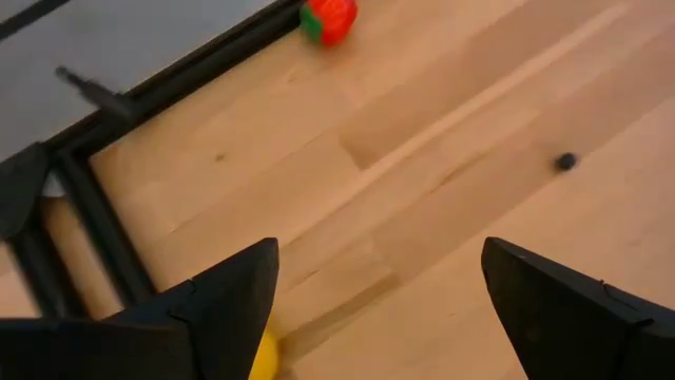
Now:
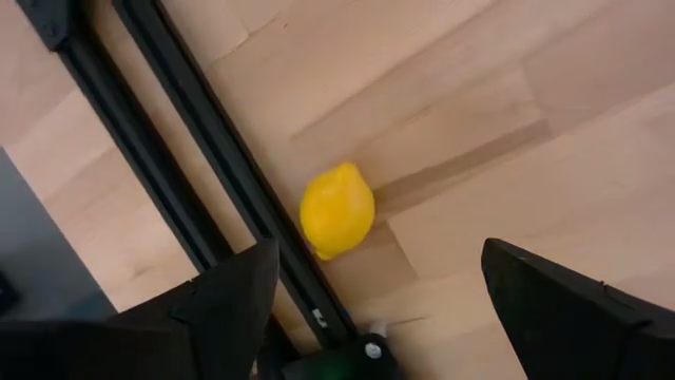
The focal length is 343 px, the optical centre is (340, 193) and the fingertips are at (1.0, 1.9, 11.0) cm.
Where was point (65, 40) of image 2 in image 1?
[18, 234]
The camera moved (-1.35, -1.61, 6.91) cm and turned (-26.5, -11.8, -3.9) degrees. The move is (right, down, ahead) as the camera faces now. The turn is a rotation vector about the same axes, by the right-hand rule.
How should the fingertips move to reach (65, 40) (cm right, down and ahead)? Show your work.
Same point in image 1: (18, 234)
Lens distortion: small
Corrected for the turn = (18, 234) rotated by (26.5, 11.8, 3.9) degrees = (119, 58)
Shift in x = 119 − 65 = 54 px
Pixels from centre = 119 − 340 = -221 px
Depth = (focal length × move right − pixels from centre × move ahead) / shift = (343 × (-1.35) − (-221) × 6.91) / 54 = (-463.05 − (-1527.11)) / 54 = 1064.06 / 54 = 19.7 cm
Right of the camera ≈ -16.0 cm
Down from the camera ≈ -9.0 cm
Offset = (right, down, depth) − fingertips = (-16.0, -9.0, 19.7) − (1.0, 1.9, 11.0) = (-17.0, -10.9, 8.7) cm
Would the fingertips close on that exact spot? no
